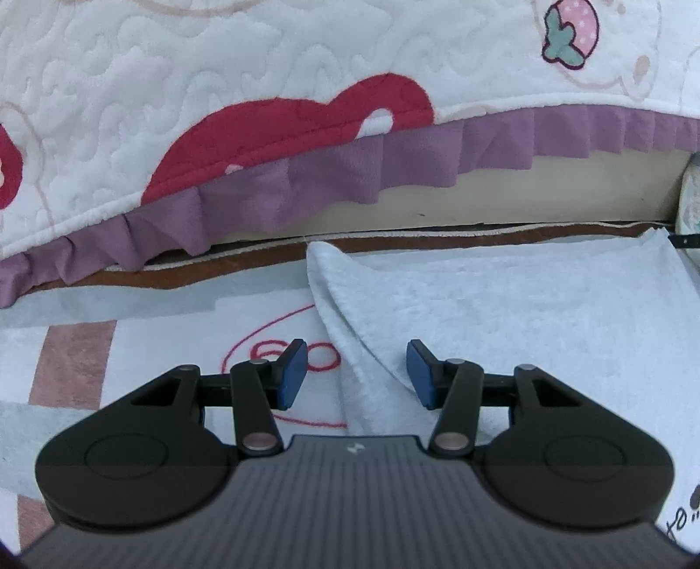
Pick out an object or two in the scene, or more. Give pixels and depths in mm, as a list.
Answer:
- towel (503,315): 204 mm
- white quilt (219,88): 152 mm
- cream panel (525,197): 255 mm
- purple frill (350,175): 206 mm
- patterned mat (166,346): 167 mm

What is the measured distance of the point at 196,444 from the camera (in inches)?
2.18

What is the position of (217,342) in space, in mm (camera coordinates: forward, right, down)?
(174, -78, 41)

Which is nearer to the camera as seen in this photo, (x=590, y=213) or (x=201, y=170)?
(x=201, y=170)

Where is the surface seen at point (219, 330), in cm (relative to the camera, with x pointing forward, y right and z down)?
(18.0, -7.9, 3.5)

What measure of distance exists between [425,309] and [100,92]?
249 mm

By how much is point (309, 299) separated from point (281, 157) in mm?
90

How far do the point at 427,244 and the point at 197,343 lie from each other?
0.18 metres

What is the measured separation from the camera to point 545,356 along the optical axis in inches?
7.08

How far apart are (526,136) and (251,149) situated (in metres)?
0.20

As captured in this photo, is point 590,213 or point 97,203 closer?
point 97,203

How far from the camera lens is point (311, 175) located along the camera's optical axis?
7.86 inches

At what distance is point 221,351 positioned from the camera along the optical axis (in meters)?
0.17

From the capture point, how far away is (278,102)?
0.546ft

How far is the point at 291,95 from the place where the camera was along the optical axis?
6.51 inches

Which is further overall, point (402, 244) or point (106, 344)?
point (402, 244)

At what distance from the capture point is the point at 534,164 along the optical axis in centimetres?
23.0

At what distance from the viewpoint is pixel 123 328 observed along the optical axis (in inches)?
6.73
